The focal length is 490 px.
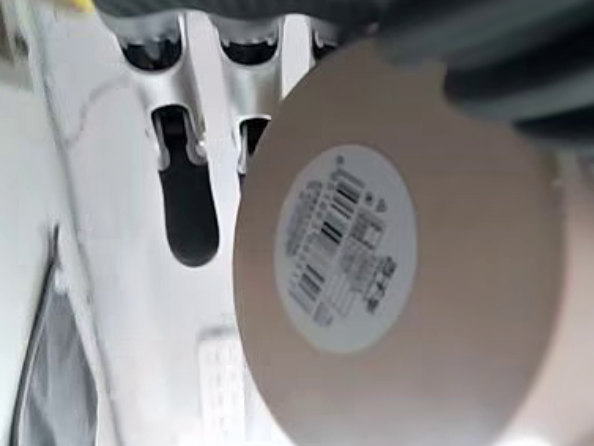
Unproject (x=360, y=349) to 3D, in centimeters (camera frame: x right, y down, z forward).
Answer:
(1.2, 2.4, 9.3)

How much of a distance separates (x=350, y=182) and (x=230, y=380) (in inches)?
29.99

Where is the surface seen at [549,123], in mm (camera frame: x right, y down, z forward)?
(33, -13, 64)

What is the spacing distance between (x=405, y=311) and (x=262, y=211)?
0.144ft

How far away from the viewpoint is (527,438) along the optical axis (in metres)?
0.076

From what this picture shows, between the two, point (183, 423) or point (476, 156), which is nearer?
point (476, 156)

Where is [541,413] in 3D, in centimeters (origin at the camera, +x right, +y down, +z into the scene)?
(3.9, 3.0, 7.5)

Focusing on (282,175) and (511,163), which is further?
(282,175)

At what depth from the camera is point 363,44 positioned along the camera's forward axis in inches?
3.59

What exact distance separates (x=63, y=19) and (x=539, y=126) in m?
0.729

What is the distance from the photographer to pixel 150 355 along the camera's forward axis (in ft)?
2.563

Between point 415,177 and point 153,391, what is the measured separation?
802mm

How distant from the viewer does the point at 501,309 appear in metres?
0.075

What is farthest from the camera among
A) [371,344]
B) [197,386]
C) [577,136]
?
[197,386]

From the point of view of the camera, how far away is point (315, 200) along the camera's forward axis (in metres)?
0.101

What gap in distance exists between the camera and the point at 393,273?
0.087 m

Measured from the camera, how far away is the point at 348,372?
0.095 metres

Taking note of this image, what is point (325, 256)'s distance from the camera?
0.326ft

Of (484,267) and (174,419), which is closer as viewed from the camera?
(484,267)

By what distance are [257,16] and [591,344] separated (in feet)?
0.259

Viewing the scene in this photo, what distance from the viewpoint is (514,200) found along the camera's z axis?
7.2cm

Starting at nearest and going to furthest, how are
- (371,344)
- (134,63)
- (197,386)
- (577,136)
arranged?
1. (577,136)
2. (371,344)
3. (134,63)
4. (197,386)

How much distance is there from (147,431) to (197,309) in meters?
0.216
